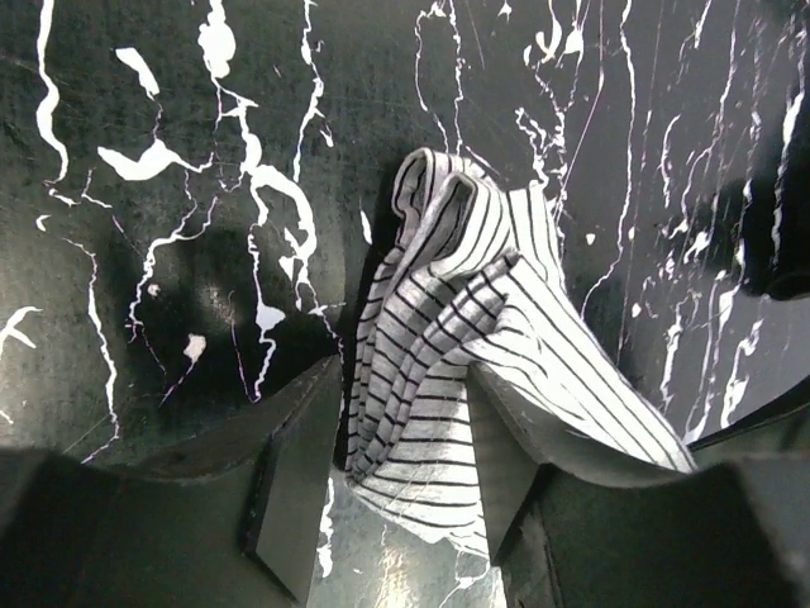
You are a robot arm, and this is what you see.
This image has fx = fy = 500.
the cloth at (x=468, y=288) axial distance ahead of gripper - 1.3 centimeters
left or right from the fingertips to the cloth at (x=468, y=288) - right
